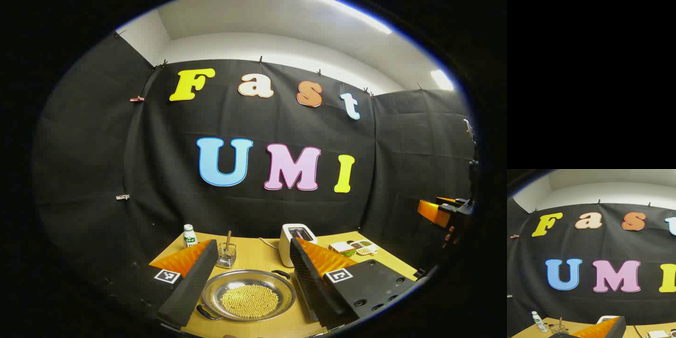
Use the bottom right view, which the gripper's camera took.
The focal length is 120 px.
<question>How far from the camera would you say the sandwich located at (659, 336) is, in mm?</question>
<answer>367</answer>
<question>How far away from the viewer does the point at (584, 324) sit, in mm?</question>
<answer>763</answer>
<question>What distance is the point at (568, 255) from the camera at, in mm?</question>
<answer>921</answer>
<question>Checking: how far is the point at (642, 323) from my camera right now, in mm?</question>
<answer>625</answer>
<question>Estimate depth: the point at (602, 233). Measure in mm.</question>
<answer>893</answer>
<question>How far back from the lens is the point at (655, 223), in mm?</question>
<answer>812</answer>
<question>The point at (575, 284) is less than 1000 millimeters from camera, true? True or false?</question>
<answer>true</answer>
